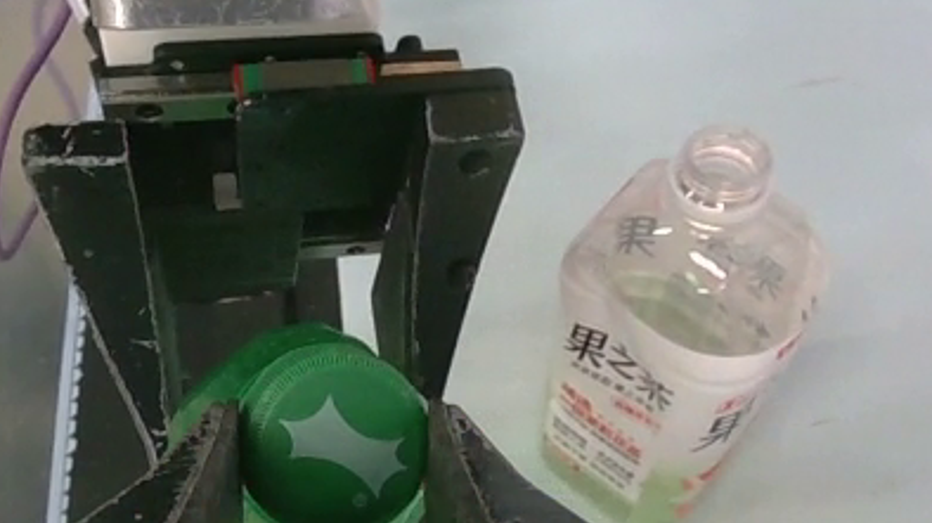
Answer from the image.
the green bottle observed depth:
14.2 centimetres.
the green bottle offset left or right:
Left 0.1 centimetres.
